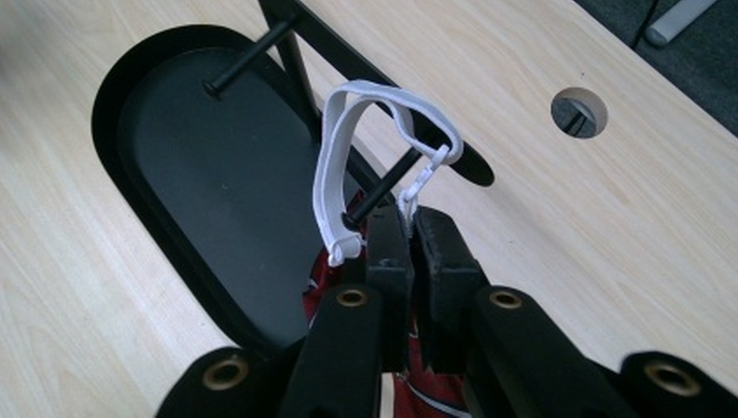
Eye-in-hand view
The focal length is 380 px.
1. is the surface at (401, 268) nearer to camera compared to the surface at (175, 198)
Return a boolean.
true
2. is the surface at (158, 347) nearer to camera compared to the surface at (289, 107)
Return a boolean.
true
3. How far is the surface at (516, 280) from where the picture was taken in cm? Round it. Tell me briefly.
I'd estimate 30 cm.
4. Not the pixel distance, the real one: how far is the surface at (175, 198) from the surface at (151, 228) in cm? Round it. Tell me briefly.
Best guess: 3 cm.
5. In this picture, how far from the camera is the surface at (151, 228) in cm? Round it. Tell me briefly.
Estimated at 29 cm.
6. Tell me how far into the scene the surface at (238, 320) sits, measured from the camera. Use cm. Round it. Tell me briefly.
The camera is 29 cm from the surface at (238, 320).
